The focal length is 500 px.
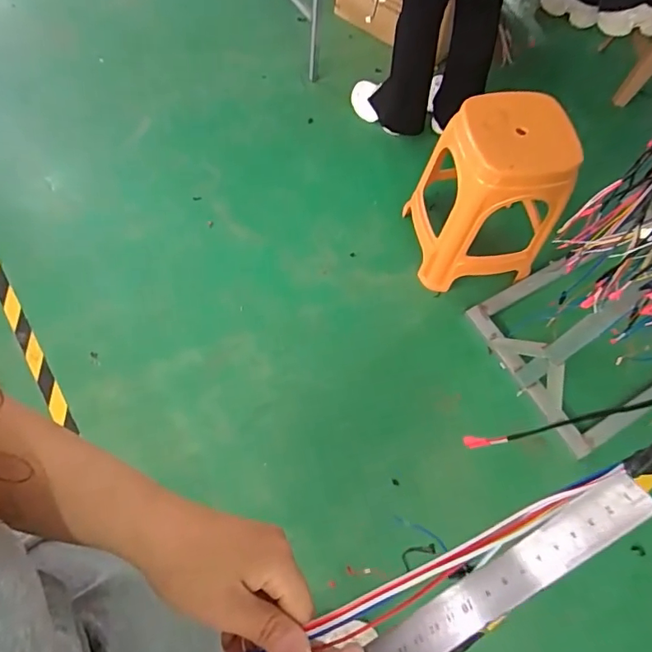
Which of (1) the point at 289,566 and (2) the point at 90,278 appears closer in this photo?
(1) the point at 289,566

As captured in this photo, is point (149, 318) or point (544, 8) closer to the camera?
point (149, 318)

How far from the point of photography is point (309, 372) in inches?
53.90

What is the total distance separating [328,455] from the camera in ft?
4.181

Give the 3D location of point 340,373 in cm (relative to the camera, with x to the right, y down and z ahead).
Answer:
(4.0, 13.1, 137.7)

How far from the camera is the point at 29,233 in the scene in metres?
1.557

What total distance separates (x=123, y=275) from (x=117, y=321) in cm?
16.4

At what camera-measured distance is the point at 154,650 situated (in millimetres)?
343

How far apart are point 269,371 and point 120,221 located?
2.364ft

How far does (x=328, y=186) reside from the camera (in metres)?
1.662

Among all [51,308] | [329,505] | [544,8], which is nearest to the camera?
[329,505]

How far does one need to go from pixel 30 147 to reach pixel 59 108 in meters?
0.187

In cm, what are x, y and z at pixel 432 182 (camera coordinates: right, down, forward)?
(33.6, -45.3, 156.7)

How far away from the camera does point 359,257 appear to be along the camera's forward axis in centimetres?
152.1

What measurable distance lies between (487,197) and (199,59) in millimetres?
1198

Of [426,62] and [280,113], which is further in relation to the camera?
[280,113]

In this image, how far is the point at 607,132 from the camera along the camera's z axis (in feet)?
6.157

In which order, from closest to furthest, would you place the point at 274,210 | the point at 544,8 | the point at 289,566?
the point at 289,566, the point at 274,210, the point at 544,8

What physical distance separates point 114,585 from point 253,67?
1.795m

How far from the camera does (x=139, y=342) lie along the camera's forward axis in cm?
136.1

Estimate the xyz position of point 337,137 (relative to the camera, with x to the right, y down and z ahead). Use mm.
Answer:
(42, -654, 1727)

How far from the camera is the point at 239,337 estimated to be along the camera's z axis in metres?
1.378

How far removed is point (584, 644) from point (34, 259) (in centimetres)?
177.7
